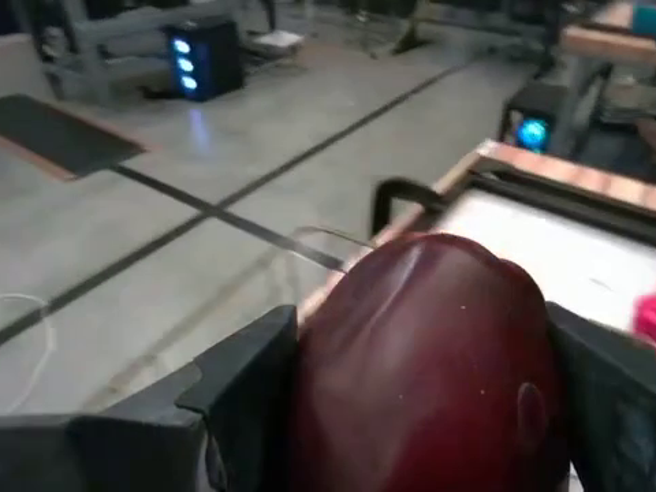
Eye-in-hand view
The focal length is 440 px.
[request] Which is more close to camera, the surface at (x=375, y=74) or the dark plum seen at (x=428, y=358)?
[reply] The nearer one is the dark plum seen at (x=428, y=358).
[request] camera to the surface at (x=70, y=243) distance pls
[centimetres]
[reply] That's 203.5 centimetres.
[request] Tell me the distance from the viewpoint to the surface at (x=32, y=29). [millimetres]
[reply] Depth: 3244 millimetres.
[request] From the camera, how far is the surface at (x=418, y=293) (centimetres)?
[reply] I'd estimate 8.3 centimetres.
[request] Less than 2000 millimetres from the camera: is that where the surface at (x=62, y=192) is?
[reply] no
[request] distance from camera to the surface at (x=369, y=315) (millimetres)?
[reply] Close to 84 millimetres.
